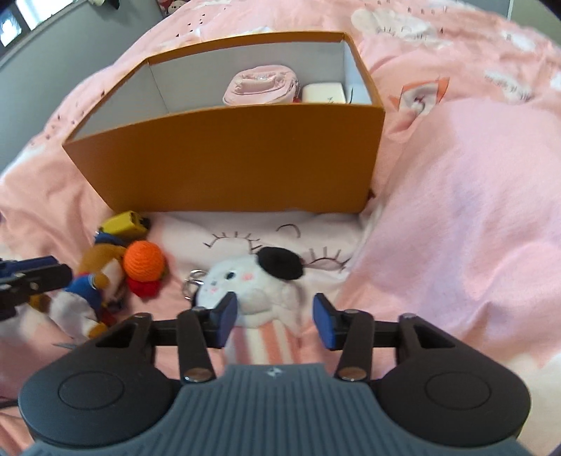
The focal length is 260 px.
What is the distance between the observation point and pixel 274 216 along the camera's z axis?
25.9 centimetres

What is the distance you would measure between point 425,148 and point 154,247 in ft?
0.860

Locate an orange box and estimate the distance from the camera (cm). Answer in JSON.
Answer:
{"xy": [238, 158], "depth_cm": 19.7}

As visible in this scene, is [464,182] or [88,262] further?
[88,262]

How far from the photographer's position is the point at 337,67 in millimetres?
299

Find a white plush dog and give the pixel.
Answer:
(252, 284)

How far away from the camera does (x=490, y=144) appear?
12.9 centimetres

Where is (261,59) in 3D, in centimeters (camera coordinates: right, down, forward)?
(-1.9, -24.6, 30.1)

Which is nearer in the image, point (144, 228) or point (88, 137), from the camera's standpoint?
point (88, 137)

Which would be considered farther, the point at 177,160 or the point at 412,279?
the point at 177,160

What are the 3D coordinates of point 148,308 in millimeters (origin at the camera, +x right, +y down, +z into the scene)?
(-128, 70, 237)

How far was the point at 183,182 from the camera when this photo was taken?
0.228 m

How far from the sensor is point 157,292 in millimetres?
244

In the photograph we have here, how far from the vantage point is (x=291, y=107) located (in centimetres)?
15.3

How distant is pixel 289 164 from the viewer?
199 mm

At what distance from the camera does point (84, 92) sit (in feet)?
1.416

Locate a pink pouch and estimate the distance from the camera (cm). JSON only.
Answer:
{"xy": [261, 86], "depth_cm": 27.5}

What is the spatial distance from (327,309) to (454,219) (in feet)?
0.354

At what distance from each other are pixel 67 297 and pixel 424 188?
29.9cm

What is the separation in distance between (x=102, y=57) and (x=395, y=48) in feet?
5.604

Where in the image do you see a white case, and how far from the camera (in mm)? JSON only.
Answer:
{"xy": [323, 92], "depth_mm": 311}
